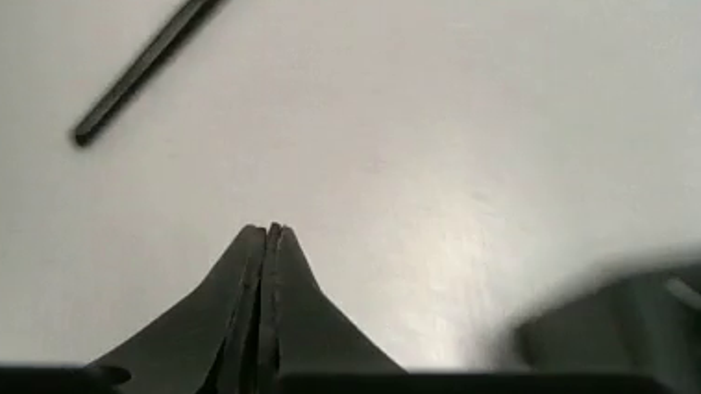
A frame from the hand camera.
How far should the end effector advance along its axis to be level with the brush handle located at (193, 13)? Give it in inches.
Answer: 8.1
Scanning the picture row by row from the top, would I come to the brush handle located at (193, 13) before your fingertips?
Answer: Yes.
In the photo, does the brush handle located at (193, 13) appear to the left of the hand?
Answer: Yes.
